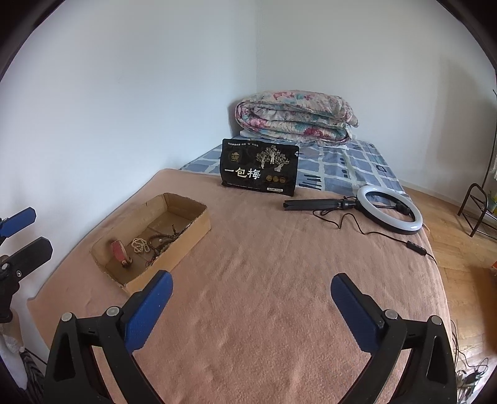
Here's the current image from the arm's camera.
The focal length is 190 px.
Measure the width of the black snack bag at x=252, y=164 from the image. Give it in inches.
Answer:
5.9
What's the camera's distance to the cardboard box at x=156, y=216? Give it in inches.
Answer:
18.9
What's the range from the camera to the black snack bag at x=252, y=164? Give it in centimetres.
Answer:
56.1
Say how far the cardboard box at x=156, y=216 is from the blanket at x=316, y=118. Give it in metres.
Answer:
0.989
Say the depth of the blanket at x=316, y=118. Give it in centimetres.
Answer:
96.4
